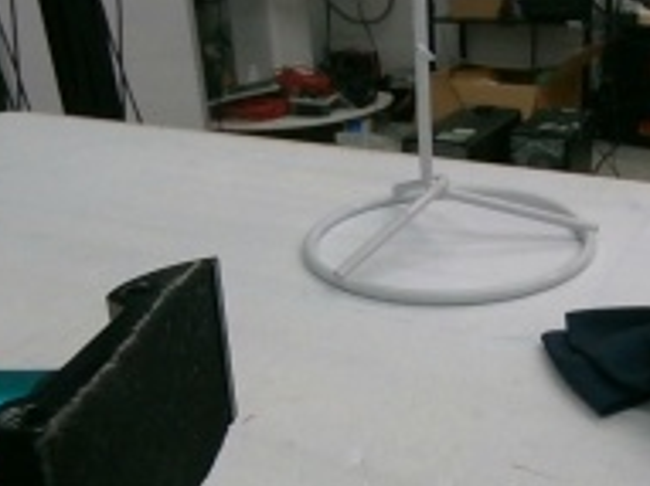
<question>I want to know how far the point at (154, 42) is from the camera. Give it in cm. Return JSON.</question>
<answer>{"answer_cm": 245}</answer>
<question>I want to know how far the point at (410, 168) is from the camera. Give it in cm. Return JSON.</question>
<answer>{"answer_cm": 47}</answer>
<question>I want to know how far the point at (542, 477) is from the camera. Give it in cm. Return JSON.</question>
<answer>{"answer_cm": 19}</answer>
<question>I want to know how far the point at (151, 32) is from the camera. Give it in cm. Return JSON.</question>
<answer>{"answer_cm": 244}</answer>
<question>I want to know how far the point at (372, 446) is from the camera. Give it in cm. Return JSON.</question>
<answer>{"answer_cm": 21}</answer>
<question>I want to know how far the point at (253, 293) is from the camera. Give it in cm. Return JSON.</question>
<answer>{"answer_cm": 32}</answer>
